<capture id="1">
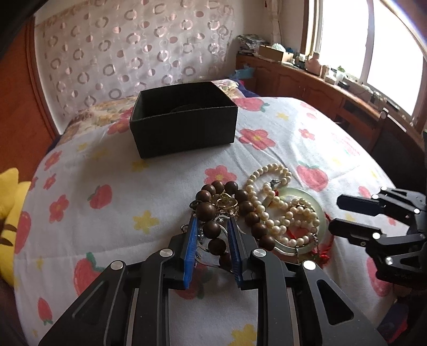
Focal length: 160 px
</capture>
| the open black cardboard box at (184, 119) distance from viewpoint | 17.5 cm |
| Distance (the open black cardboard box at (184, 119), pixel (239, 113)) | 14.9 cm |
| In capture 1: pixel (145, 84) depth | 158.8 cm |
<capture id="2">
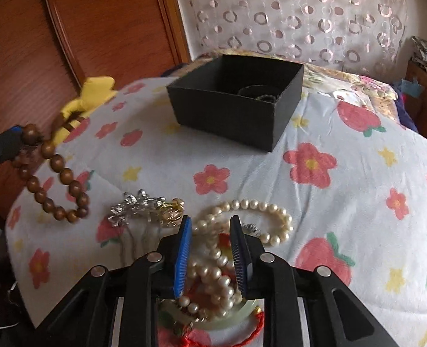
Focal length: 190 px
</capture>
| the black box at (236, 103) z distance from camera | 15.9 cm |
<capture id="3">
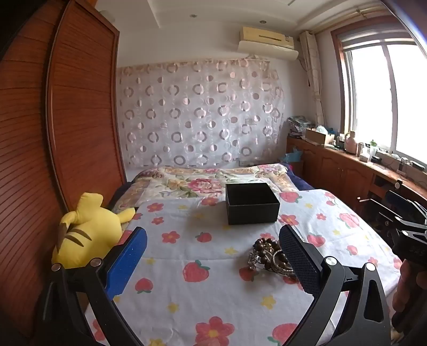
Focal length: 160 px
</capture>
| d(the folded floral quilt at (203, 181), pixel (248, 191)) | 86.7 cm |
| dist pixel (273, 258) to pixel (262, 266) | 3.0 cm |
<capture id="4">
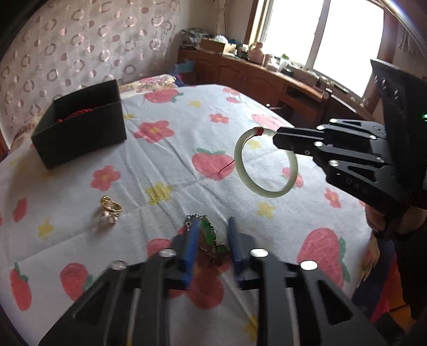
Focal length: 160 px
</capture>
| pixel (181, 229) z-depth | 13.0 cm |
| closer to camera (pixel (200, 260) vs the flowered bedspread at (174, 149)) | Pixel (200, 260) |
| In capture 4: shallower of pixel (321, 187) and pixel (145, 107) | Pixel (321, 187) |
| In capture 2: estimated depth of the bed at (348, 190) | 14.1 cm |
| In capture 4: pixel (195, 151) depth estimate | 19.5 cm |
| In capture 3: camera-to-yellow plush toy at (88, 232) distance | 47.7 cm |
